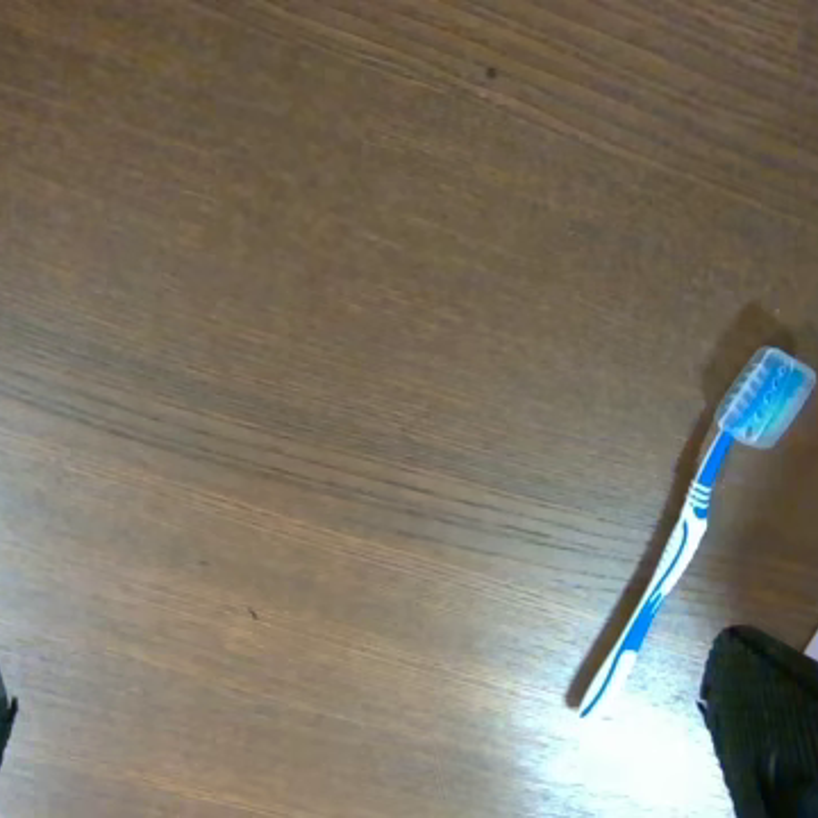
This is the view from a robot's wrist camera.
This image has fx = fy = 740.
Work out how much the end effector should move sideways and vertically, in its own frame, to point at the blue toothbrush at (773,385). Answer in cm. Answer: right by 15.5 centimetres / down by 4.2 centimetres
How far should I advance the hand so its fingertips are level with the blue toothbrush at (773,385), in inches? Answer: about 7.2 inches
